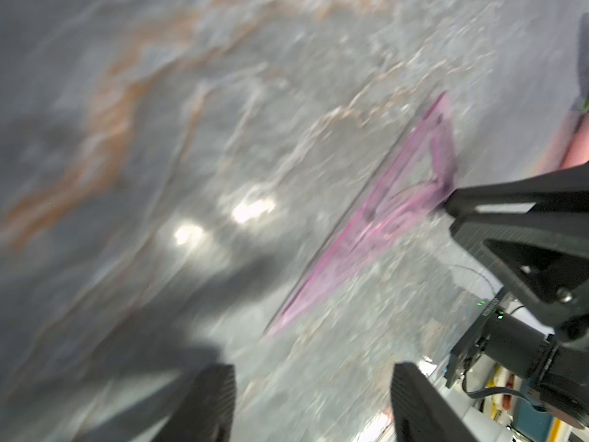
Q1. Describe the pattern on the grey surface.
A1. It has a marble-like pattern with rusty orange and pale veins.

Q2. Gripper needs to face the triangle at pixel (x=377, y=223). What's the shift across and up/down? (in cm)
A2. Right: 3.1 centimetres and up: 2.3 centimetres

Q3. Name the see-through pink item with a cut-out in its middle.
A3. A set square

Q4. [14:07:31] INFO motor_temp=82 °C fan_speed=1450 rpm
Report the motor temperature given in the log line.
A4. The motor temperature is 82 °C.

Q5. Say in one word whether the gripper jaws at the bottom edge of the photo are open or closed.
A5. Open

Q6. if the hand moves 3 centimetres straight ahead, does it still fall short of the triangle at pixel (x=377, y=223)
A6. Yes

